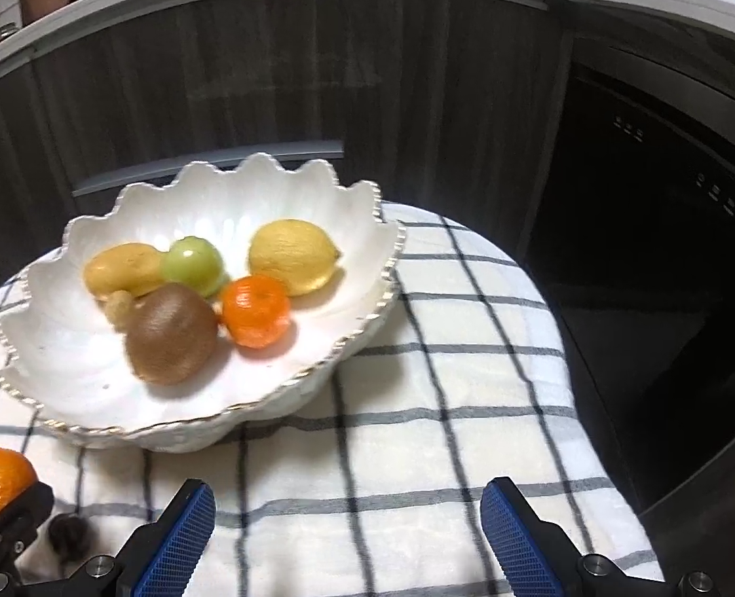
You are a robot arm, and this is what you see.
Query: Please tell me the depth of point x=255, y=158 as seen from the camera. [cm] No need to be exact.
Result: 35cm.
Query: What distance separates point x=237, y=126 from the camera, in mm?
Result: 685mm.
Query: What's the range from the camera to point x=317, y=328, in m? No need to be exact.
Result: 0.27m.
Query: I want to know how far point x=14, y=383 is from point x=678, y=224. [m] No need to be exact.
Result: 0.65m.
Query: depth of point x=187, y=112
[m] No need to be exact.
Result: 0.65m.
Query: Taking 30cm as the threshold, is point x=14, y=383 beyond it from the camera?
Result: Nope.
